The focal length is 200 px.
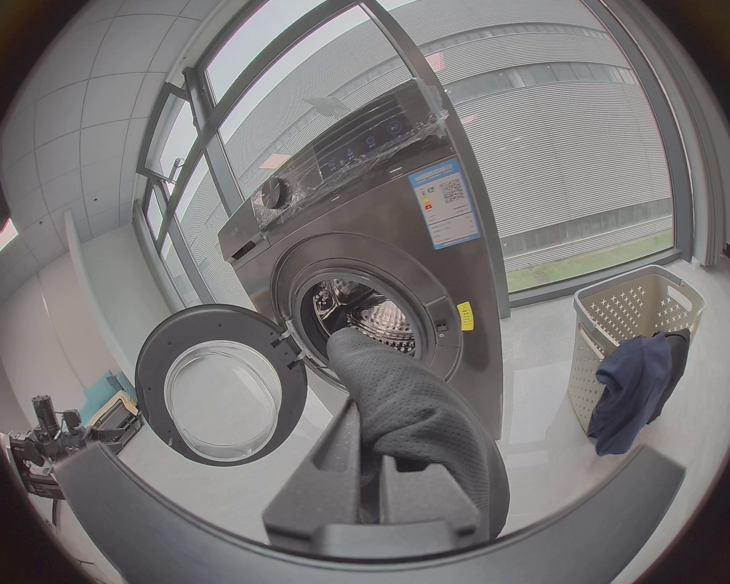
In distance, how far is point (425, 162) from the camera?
22.7 centimetres

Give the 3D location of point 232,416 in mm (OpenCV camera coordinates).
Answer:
(-346, 323, 394)

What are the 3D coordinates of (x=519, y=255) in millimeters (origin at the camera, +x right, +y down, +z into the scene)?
(821, -193, 885)

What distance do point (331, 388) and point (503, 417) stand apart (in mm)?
575

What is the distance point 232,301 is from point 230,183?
129.5 cm

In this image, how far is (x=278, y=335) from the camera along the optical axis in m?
0.484

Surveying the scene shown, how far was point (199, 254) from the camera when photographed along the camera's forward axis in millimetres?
1927

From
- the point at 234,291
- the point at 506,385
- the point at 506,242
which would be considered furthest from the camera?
the point at 234,291

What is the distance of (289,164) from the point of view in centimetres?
29.7

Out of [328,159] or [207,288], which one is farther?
[207,288]

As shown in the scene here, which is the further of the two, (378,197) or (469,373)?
(469,373)

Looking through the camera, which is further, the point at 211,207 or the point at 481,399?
the point at 211,207

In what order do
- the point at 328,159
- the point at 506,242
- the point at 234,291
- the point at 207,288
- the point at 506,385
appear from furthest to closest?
the point at 207,288, the point at 234,291, the point at 506,242, the point at 506,385, the point at 328,159

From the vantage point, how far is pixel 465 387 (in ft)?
1.220

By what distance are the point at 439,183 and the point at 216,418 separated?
26.84 inches

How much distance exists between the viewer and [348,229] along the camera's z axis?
12.40 inches

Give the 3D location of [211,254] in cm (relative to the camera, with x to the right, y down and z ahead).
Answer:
(-169.1, -40.9, 179.4)

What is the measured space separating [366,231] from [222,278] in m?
2.236

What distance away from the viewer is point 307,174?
28.9cm

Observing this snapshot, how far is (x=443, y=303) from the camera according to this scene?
0.315m

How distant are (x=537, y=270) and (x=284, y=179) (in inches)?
48.49

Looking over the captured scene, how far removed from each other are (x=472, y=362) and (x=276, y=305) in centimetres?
48.3

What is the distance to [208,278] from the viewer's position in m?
2.047
